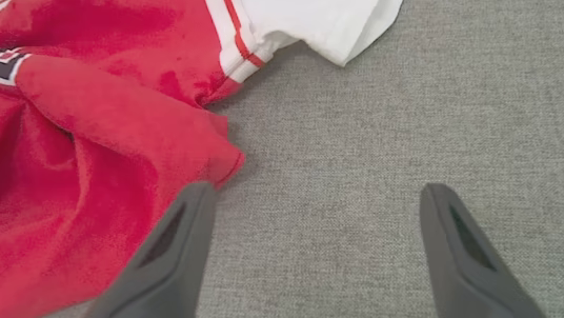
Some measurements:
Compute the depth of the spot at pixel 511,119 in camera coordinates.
Its depth is about 7.9 inches.
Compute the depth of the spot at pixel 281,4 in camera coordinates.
Its depth is about 9.2 inches.
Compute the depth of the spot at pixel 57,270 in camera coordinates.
Its depth is about 7.9 inches.
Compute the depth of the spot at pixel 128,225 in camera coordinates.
Its depth is about 8.1 inches.
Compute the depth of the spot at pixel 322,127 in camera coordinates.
Its depth is about 8.7 inches.
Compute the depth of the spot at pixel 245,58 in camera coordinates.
Its depth is about 8.8 inches.
